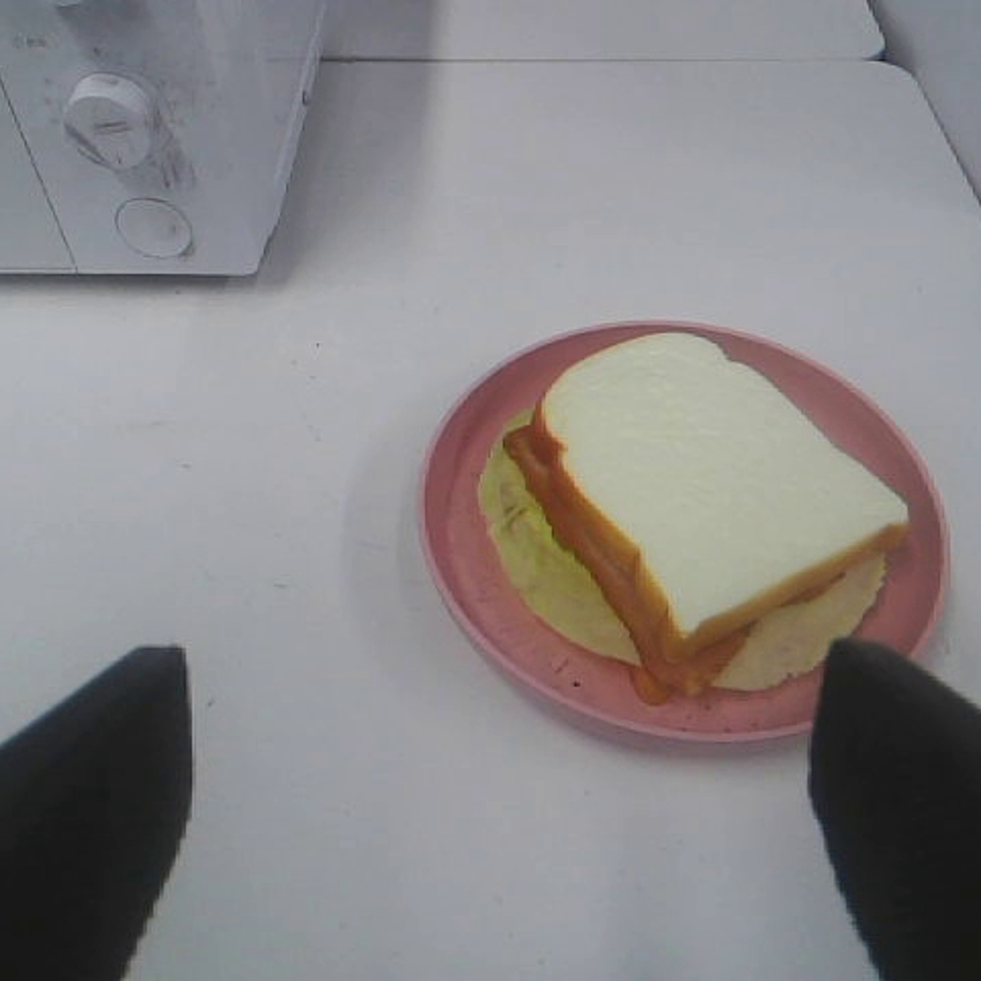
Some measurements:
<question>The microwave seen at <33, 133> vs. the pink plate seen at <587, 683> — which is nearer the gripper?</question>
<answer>the pink plate</answer>
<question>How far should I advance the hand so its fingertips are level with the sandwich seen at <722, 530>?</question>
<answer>approx. 0.234 m</answer>
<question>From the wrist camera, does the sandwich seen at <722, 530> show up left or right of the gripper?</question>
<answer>right</answer>
